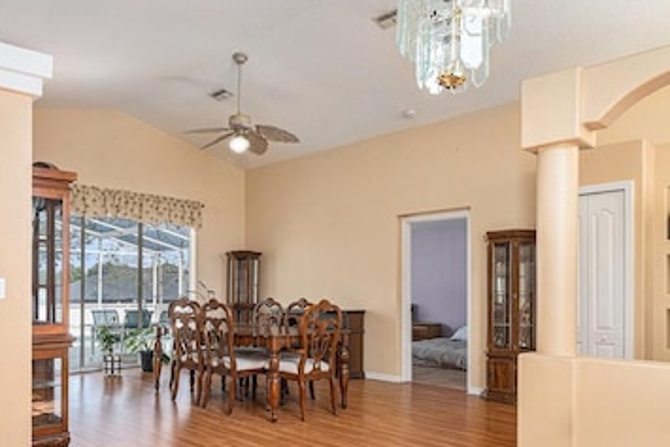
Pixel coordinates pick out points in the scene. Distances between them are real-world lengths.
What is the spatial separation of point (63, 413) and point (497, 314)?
442 centimetres

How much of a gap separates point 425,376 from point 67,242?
521 centimetres

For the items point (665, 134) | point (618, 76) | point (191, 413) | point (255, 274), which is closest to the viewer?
point (618, 76)

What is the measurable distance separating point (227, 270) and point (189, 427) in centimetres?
432

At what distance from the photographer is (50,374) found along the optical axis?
3.39 meters

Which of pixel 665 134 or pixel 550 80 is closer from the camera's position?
pixel 550 80

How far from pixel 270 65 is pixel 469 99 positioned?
2.16 metres

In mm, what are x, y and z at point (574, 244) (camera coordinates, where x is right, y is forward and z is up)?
(1367, 3412, -142)

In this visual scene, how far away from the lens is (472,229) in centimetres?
652

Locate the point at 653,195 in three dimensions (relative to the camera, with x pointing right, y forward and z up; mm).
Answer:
(2801, 5398, 211)

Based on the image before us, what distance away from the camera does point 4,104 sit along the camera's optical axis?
287 centimetres

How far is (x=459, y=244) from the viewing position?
33.1ft

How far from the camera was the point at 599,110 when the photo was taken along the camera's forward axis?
134 inches

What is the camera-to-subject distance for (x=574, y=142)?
345cm

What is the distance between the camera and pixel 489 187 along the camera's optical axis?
21.1 feet

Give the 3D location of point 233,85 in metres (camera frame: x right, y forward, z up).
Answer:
(-1.22, 6.50, 1.58)

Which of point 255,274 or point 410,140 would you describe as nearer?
point 410,140

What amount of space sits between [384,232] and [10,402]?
203 inches

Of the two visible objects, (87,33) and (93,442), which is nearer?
(93,442)

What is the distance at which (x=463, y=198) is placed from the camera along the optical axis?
661cm

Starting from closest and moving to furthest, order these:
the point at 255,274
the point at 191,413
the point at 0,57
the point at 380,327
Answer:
1. the point at 0,57
2. the point at 191,413
3. the point at 380,327
4. the point at 255,274

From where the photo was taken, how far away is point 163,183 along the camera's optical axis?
25.6 ft

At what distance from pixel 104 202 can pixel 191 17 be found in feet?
10.5
